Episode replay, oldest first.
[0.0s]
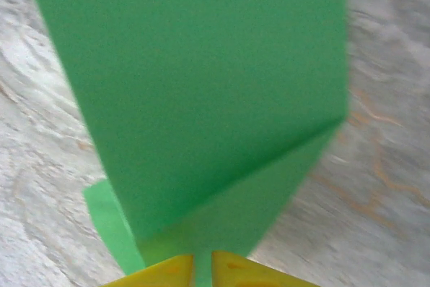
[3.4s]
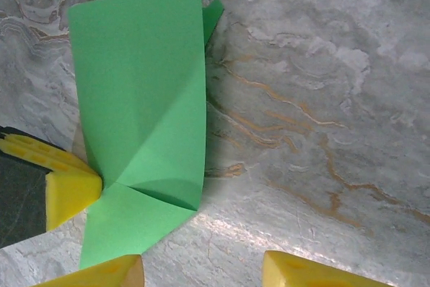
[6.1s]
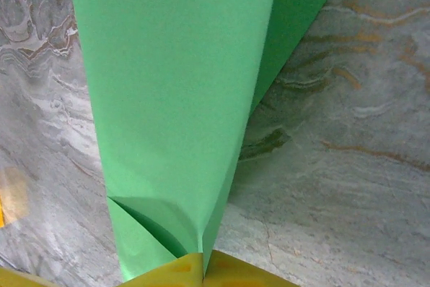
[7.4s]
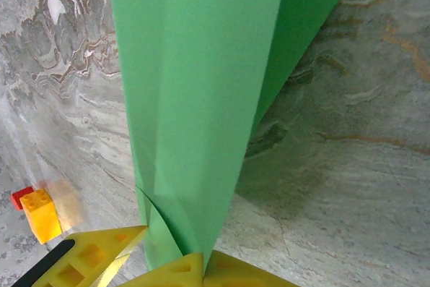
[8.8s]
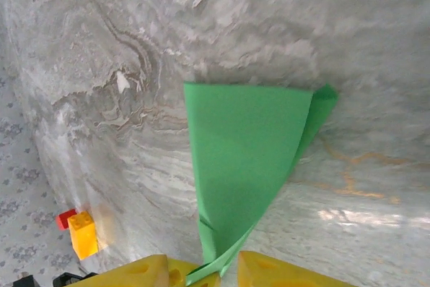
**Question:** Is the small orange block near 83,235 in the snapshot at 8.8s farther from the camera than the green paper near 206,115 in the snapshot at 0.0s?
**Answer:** yes

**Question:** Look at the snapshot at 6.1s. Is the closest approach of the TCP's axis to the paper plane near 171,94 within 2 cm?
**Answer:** no

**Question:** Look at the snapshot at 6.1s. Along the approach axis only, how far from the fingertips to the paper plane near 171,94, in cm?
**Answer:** 3.4

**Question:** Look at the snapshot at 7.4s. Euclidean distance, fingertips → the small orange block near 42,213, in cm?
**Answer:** 36.9

